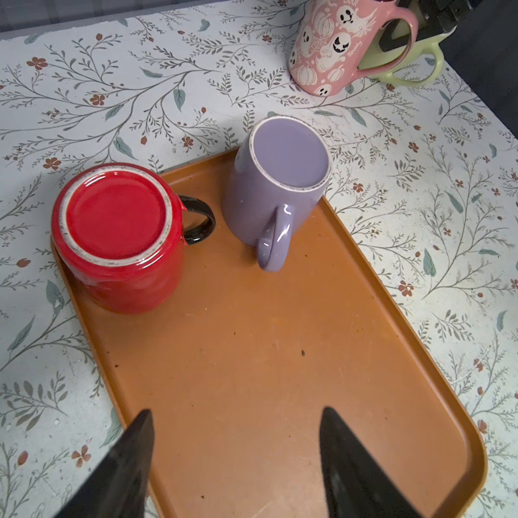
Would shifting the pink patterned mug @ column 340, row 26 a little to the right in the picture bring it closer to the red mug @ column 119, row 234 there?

no

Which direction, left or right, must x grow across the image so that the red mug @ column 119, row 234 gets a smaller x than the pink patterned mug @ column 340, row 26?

right

